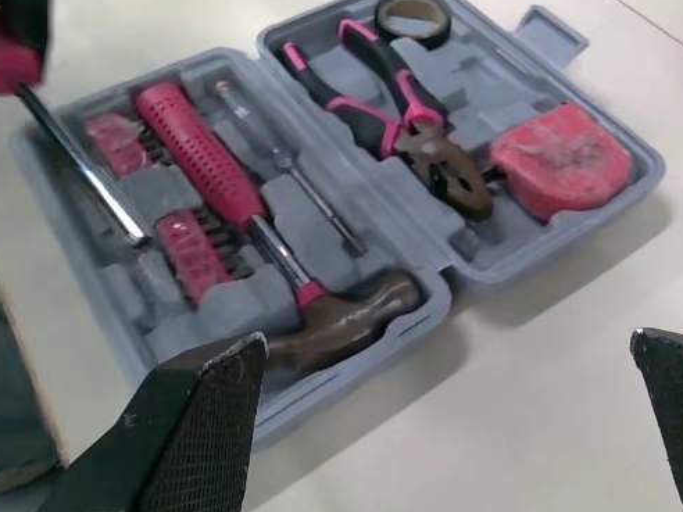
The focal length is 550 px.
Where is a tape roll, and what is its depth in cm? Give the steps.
Pixel: (419, 18)
Edges: (375, 12), (449, 27)
Span in the image = sqrt((449 - 375)^2 + (27 - 12)^2) = 76 px
Actual span: about 4.5 cm
Distance = focal length * actual span / span in the image = 550 * 4.5 / 76 = 32.6 cm
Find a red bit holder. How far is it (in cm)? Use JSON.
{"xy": [561, 161], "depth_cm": 24.8}
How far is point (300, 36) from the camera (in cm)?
30.6
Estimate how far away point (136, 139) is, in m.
0.262
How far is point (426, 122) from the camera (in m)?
0.267
